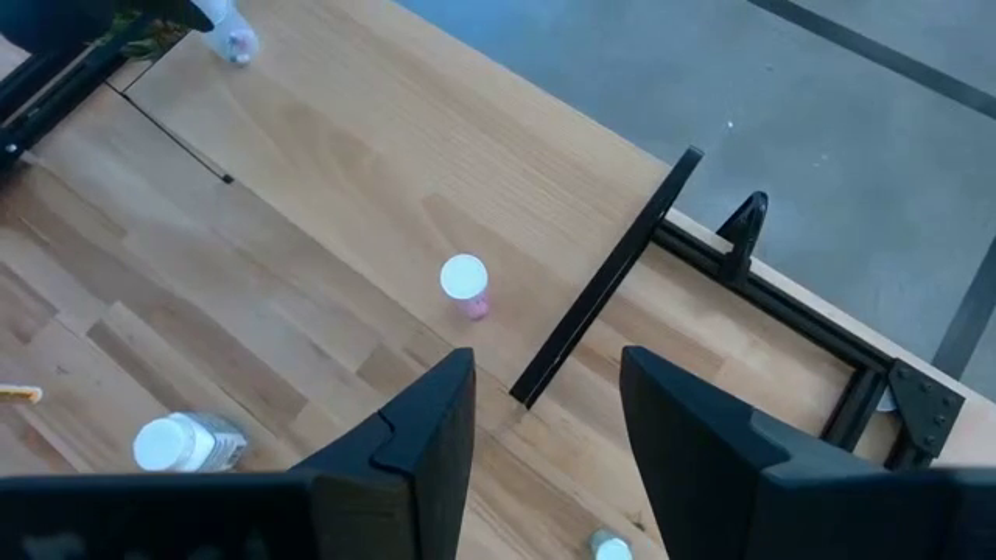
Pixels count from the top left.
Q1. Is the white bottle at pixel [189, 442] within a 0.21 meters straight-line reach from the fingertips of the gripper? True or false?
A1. False.

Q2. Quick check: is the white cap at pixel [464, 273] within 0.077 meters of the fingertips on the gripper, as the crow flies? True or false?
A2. False.

